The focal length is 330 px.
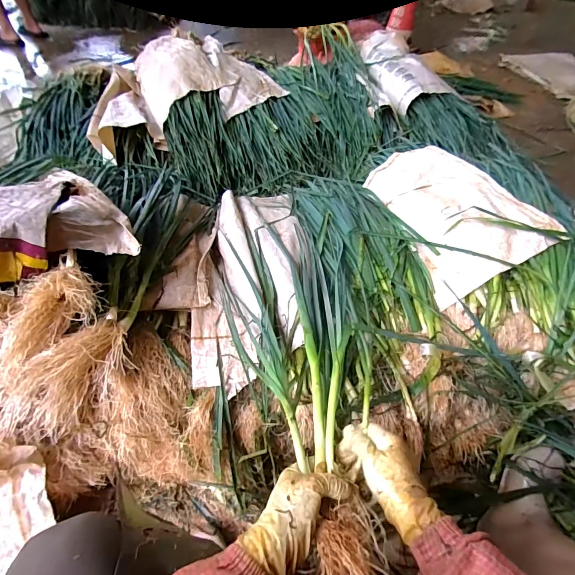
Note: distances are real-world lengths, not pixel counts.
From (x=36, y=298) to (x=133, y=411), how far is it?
23.5cm

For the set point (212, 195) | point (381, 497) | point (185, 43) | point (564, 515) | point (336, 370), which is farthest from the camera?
point (185, 43)

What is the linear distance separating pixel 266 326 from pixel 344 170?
83.1 centimetres

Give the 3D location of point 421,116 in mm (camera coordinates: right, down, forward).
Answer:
(479, -612, 1178)

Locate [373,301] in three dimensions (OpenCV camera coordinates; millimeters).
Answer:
(183, 31, 700)

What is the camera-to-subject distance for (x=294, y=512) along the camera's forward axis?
0.329m

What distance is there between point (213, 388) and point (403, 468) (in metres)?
0.357

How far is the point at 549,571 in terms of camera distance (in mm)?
427

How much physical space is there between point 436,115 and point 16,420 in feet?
4.651

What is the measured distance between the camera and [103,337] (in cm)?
51.7

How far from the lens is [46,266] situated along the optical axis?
20.55 inches

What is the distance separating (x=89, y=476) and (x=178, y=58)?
1266mm

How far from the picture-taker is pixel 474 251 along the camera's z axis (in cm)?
71.6

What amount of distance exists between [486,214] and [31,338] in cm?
87.4

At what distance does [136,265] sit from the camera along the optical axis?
0.653m

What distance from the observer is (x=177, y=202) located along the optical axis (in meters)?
0.857

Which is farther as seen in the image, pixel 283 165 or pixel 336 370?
pixel 283 165

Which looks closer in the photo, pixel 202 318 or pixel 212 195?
pixel 202 318

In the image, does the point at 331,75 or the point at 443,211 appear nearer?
the point at 443,211

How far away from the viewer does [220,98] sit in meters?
1.135

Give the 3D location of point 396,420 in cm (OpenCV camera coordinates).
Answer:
(18.7, 22.8, 56.5)

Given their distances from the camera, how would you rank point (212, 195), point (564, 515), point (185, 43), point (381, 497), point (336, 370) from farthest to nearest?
point (185, 43), point (212, 195), point (564, 515), point (336, 370), point (381, 497)

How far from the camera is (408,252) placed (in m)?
0.772
